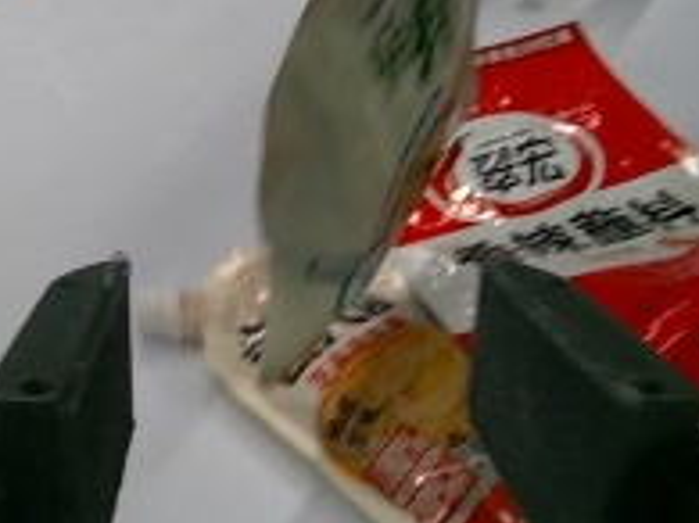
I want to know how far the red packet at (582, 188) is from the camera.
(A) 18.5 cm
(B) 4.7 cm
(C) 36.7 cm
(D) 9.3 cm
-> (C)
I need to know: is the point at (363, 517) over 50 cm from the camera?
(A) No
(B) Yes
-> (A)
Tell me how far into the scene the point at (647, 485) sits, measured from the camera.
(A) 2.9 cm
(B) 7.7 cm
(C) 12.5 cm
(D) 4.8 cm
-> (B)
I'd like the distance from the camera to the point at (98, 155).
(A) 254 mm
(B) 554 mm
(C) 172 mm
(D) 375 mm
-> (D)
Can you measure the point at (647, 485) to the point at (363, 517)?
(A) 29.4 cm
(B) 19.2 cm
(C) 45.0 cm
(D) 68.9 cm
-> (B)
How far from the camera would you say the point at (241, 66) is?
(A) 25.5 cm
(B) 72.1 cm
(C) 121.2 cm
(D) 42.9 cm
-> (D)
